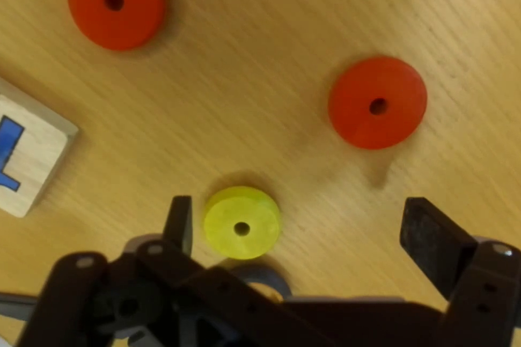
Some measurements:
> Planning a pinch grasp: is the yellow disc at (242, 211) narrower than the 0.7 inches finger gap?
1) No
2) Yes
1
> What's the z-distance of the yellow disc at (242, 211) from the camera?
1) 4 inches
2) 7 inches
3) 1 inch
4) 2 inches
2
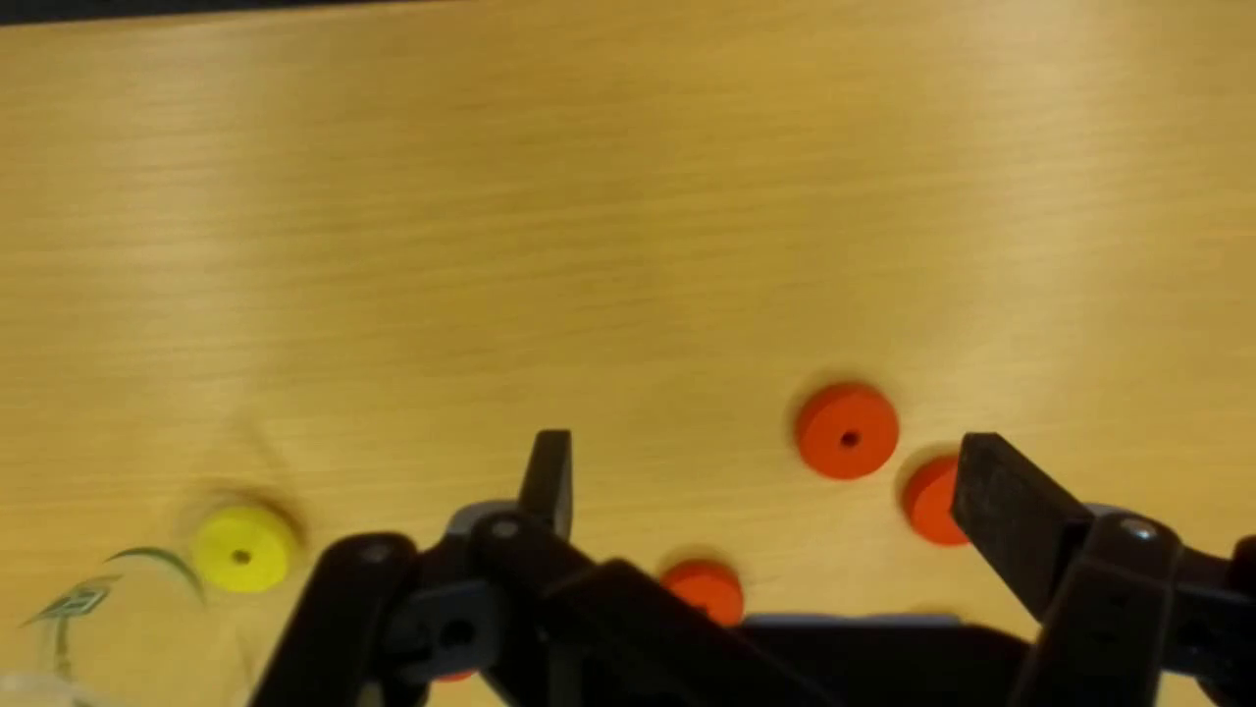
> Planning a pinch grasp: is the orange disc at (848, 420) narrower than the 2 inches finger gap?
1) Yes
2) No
1
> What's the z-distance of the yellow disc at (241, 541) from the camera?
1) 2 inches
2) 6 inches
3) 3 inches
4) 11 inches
4
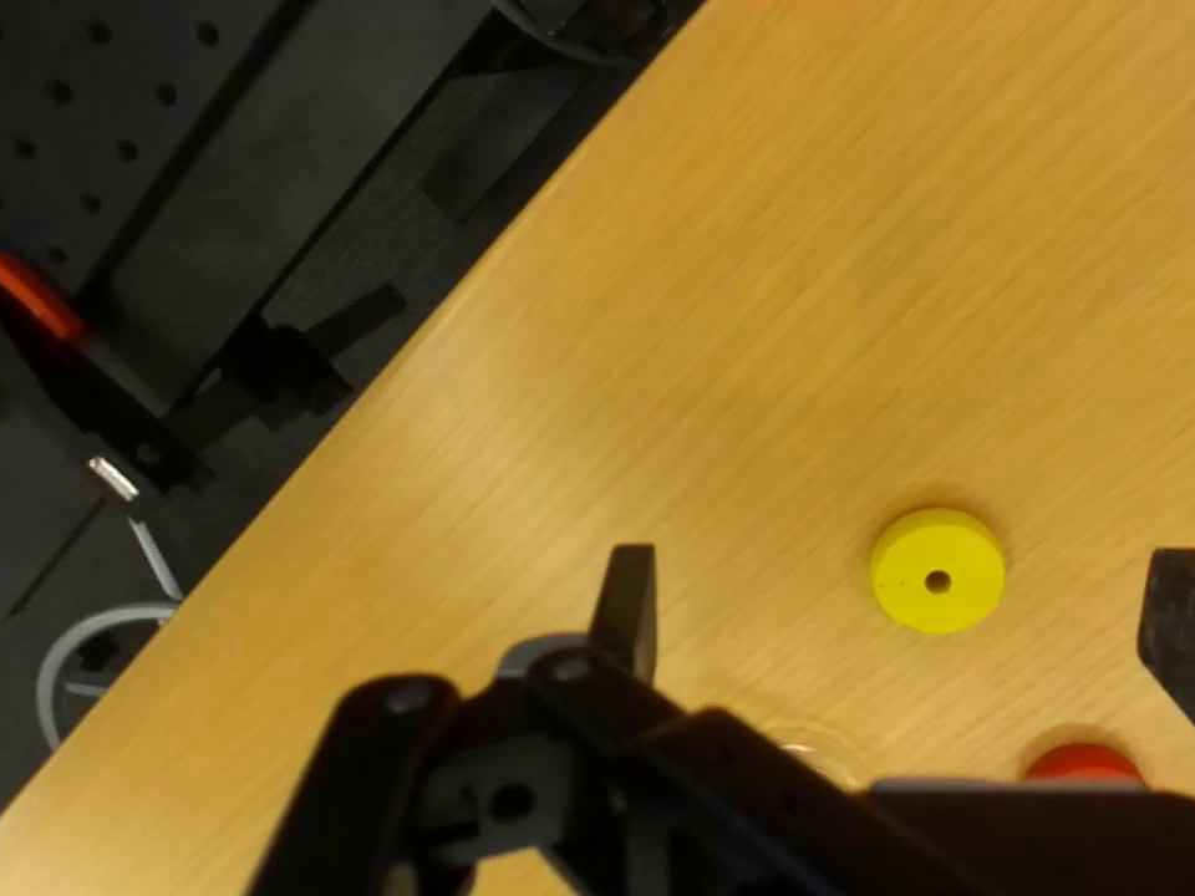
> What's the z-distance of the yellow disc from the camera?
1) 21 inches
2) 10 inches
2
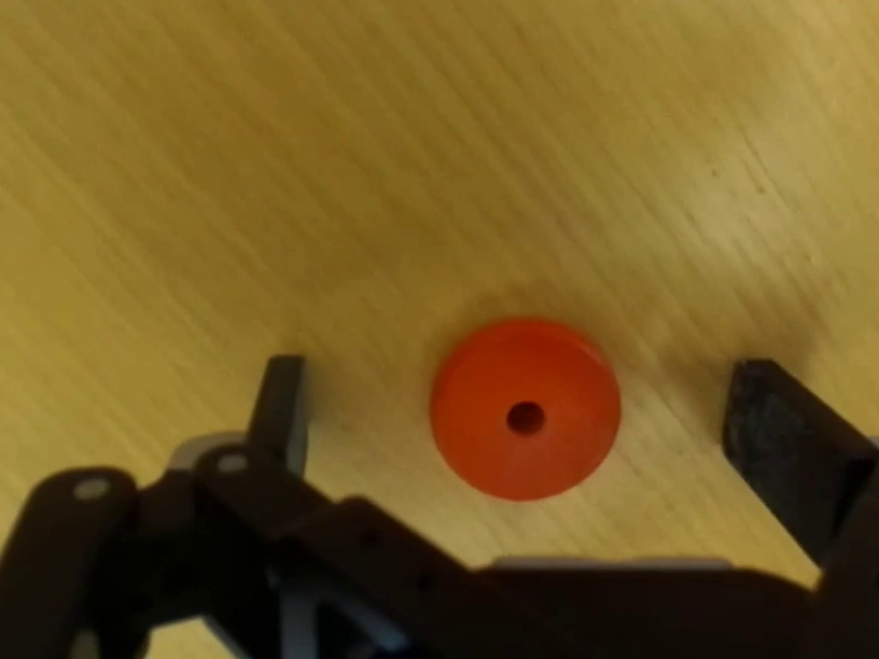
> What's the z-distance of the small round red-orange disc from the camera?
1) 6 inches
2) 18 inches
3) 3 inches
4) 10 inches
1
